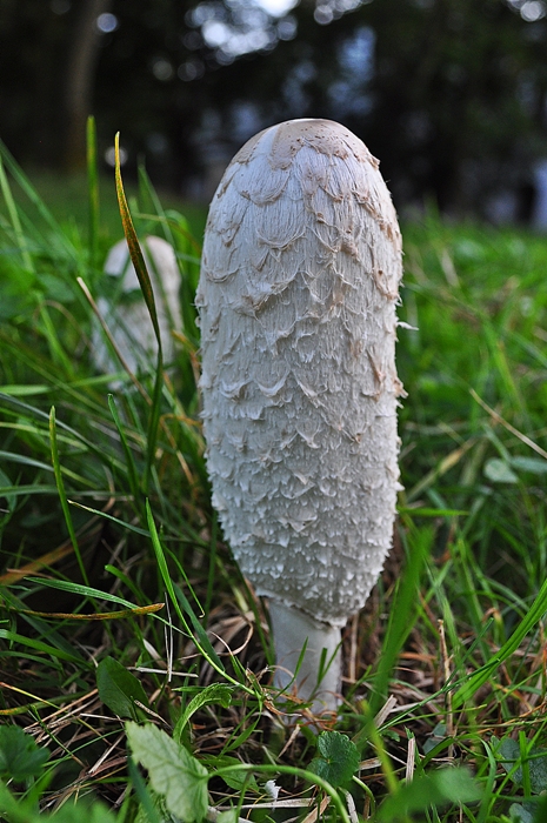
Prompt: How far is the mushroom stalk base at 313,660 away from the leaf at 431,793? I need it in centimeters. Use a full sentence.
Response: Measured point to point, the mushroom stalk base at 313,660 and the leaf at 431,793 are 11.2 centimeters apart.

Prompt: Along whichever side is longest, how long is the mushroom stalk base? I need it in centimeters. Use a full sentence.
Response: A ruler laid along the mushroom stalk base would read about 3.6 centimeters.

Prompt: which of the leaf at 431,793 and the mushroom stalk base does the camera see from farther away
Use a full sentence.
Response: As for the leaf at 431,793 and the mushroom stalk base, the farther away is the mushroom stalk base.

